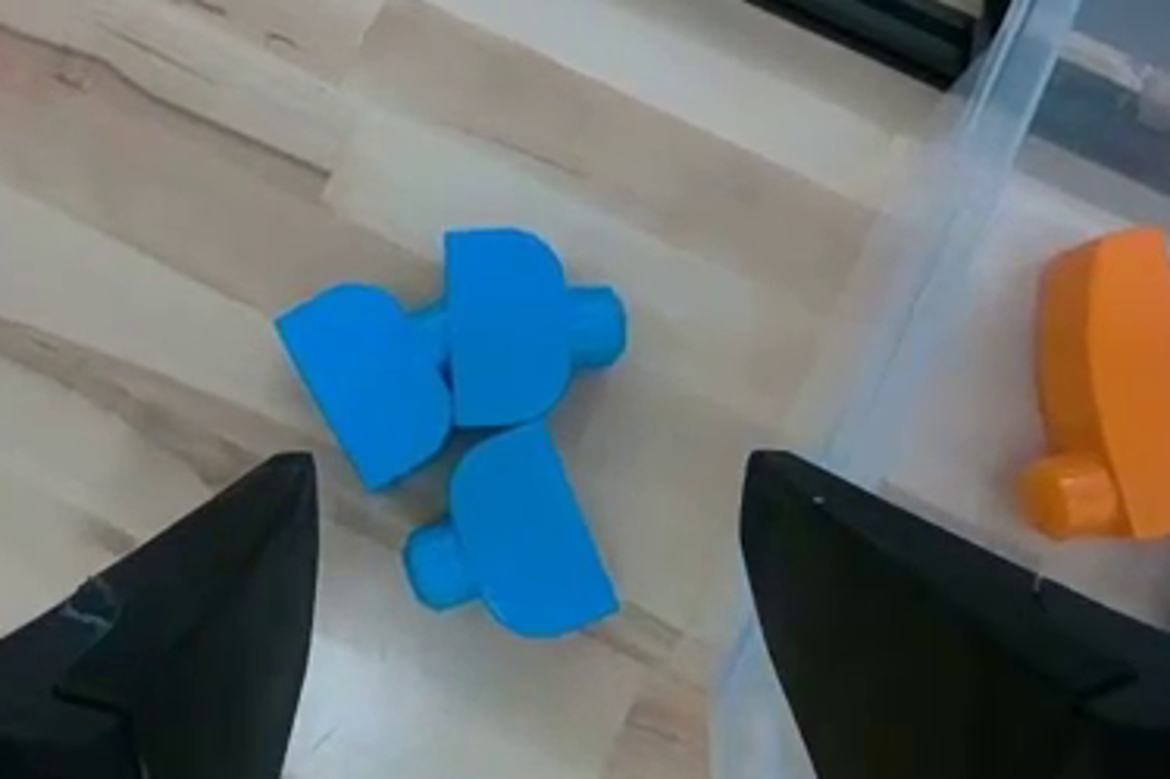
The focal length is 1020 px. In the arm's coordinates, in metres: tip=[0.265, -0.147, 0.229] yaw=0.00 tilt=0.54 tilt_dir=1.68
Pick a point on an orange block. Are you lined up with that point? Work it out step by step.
Orange block: pixel (1140, 386)
Going straight down, the gripper lands at: (539, 513)
Gap right in the image ≈ 0.190 m
Gap up in the image ≈ 0.039 m
Image right, in the arm's axes = (cos(yaw), sin(yaw)) = (cos(0.00), sin(0.00)) = (1.000, 0.000)
Image up, in the arm's axes = (-sin(yaw), cos(yaw)) = (0.000, 1.000)
Move = gap right × image right + gap up × image up = 0.190 × (1.000, 0.000) + 0.039 × (0.000, 1.000) = (0.190, 0.039) m
Target = tip + move = (0.265, -0.147) + (0.190, 0.039) = (0.455, -0.108) m
Length of the move = √(0.190² + 0.039²) = 0.194 m
Lined up (within 0.02 m)? 0.194 ≥ 0.02, so no
